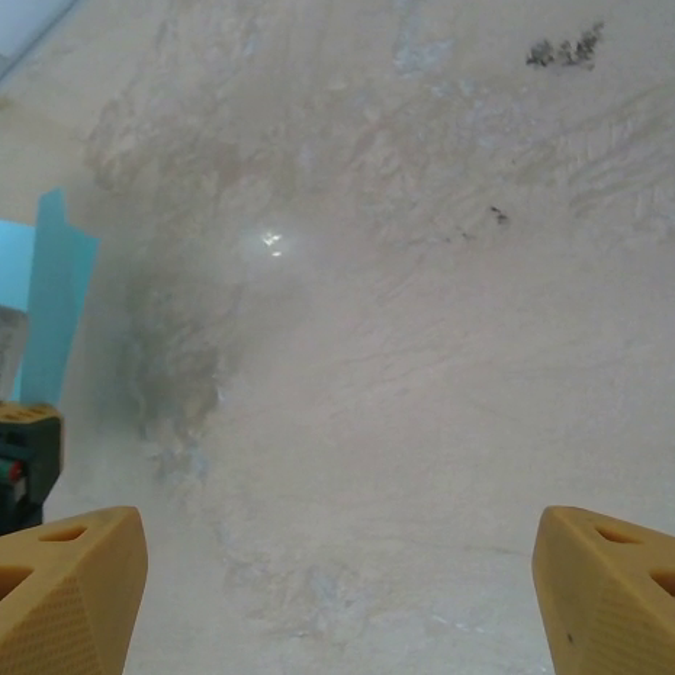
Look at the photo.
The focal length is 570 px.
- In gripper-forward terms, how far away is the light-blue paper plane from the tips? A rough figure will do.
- 25 centimeters
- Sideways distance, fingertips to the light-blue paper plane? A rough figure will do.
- left: 20 centimeters
